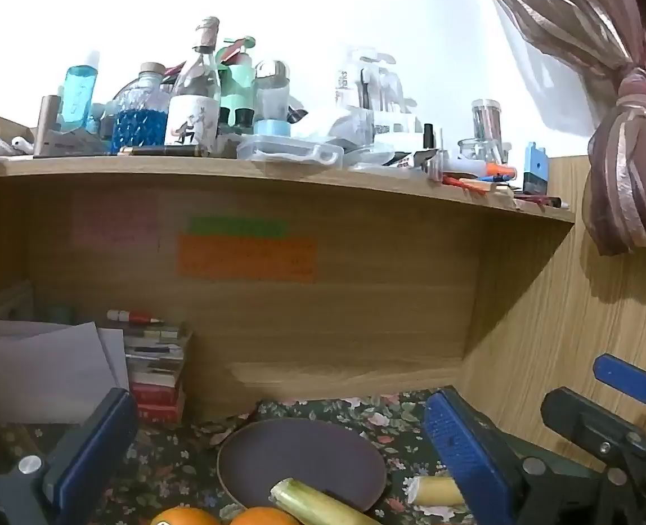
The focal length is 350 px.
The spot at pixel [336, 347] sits 55.3 cm from the camera.
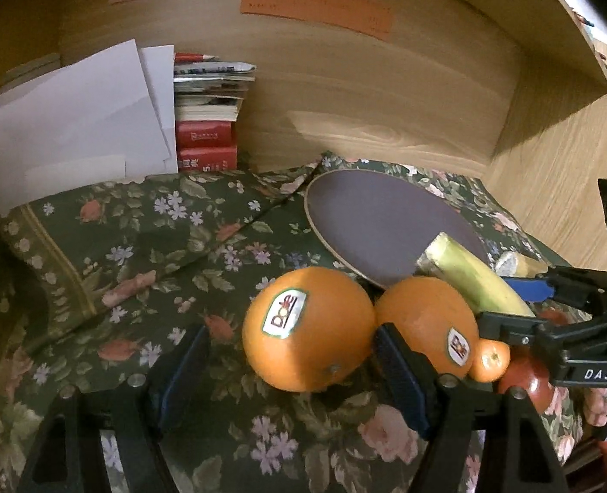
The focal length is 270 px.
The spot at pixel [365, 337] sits 10.1 cm from the camera.
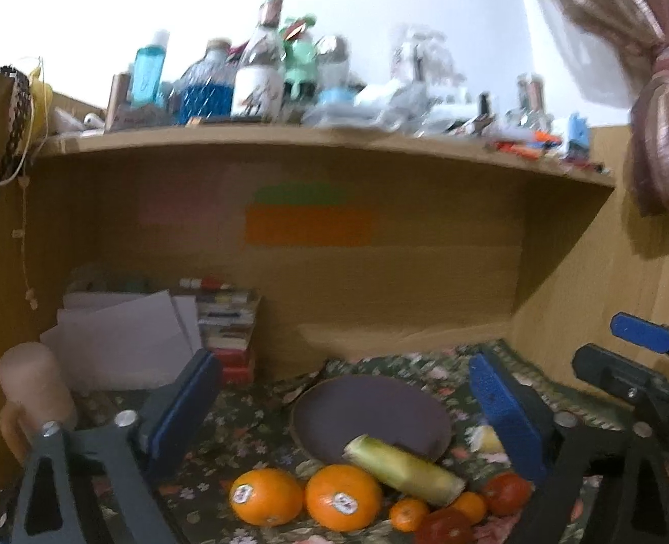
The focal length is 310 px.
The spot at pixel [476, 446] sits 31.1 cm from the camera.
